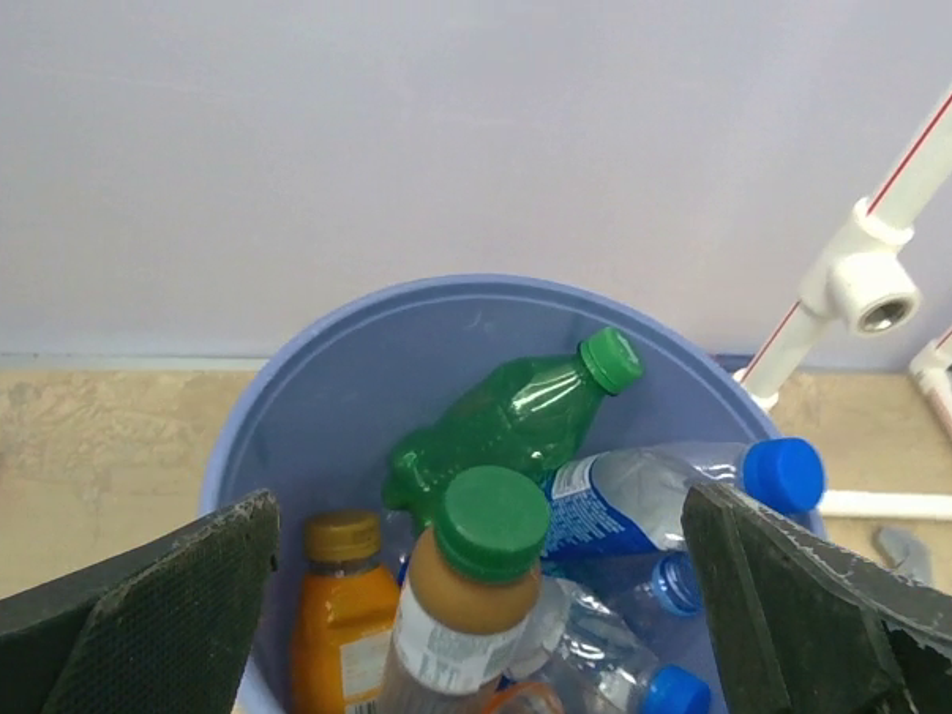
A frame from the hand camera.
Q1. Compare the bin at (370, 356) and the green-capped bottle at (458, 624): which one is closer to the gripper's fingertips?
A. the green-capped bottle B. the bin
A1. A

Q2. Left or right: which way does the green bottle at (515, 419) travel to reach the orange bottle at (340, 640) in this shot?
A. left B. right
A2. A

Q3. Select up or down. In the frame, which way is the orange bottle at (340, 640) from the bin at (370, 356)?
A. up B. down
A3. B

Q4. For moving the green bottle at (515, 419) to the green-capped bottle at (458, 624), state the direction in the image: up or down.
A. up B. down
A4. B

